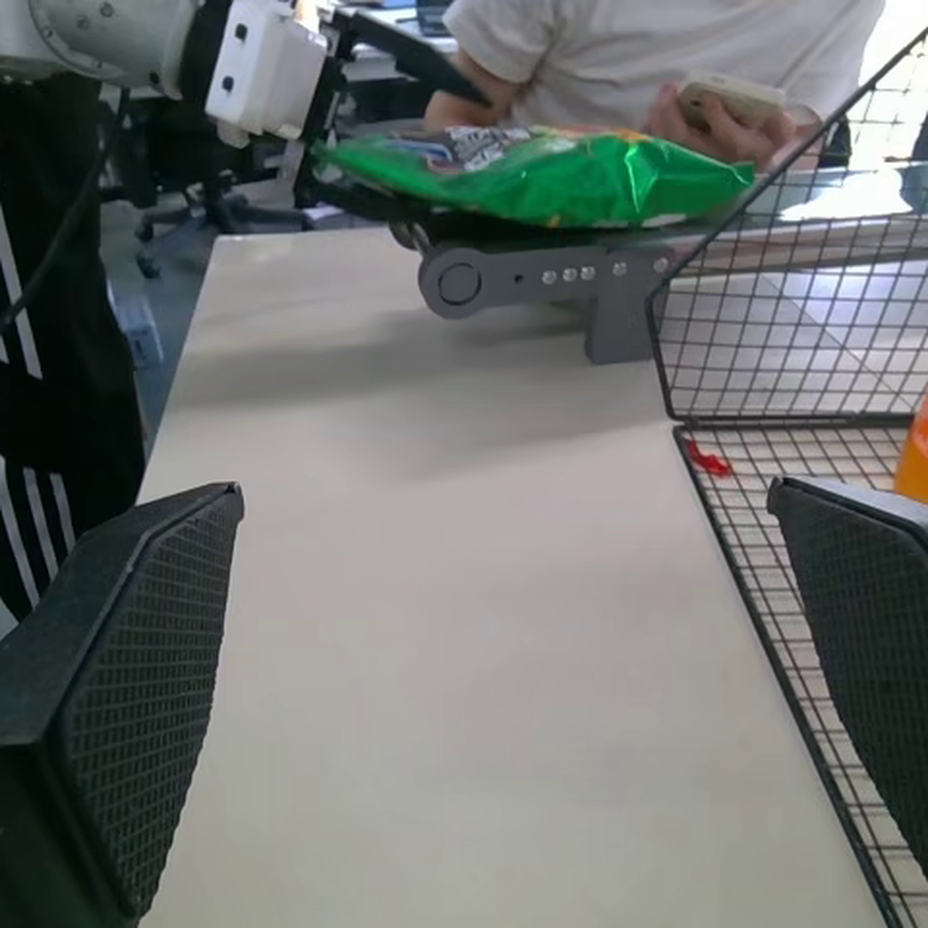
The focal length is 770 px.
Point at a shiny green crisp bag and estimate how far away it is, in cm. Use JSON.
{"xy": [565, 178], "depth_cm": 35.4}
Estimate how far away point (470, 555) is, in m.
0.310
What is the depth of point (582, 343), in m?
0.456
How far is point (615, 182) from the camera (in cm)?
35.6
